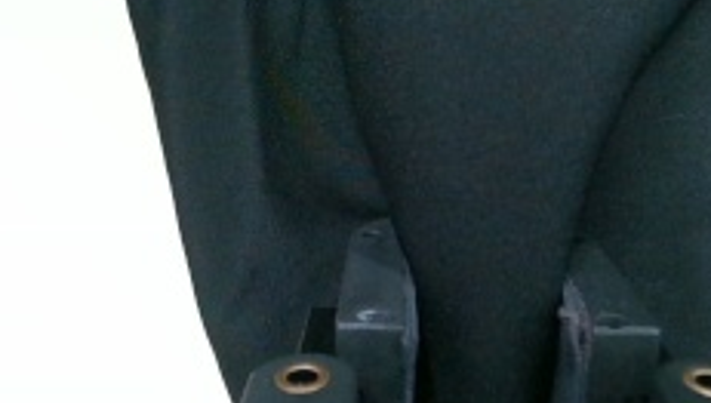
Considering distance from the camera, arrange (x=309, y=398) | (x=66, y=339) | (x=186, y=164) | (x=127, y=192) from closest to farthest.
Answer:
(x=309, y=398), (x=186, y=164), (x=66, y=339), (x=127, y=192)

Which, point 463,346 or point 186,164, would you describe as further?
point 186,164

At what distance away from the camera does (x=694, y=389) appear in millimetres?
67

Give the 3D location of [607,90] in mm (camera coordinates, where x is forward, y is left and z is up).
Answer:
(82, -32, 14)

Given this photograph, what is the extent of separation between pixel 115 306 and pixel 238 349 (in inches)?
6.18

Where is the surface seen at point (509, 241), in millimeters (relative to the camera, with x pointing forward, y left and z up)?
(82, -19, -5)

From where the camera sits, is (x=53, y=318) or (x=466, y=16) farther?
(x=53, y=318)

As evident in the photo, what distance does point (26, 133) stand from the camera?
1.035 feet

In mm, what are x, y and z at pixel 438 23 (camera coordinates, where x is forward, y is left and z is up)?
(84, -11, 22)

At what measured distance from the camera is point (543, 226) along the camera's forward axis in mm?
82

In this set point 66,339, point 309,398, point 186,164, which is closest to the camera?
point 309,398

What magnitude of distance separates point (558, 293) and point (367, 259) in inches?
1.03

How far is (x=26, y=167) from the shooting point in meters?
0.310

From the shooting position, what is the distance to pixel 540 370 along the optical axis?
8.4cm

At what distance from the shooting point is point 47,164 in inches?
12.28

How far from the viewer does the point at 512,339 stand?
8.3 centimetres

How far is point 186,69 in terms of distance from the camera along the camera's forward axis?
0.172 m

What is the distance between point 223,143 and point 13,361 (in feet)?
0.593

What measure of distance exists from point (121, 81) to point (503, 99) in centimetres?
28.2

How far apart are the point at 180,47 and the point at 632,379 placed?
13.8 cm

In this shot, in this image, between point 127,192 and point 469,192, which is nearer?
point 469,192

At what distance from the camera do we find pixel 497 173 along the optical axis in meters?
0.082

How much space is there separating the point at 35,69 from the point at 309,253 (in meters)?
0.240
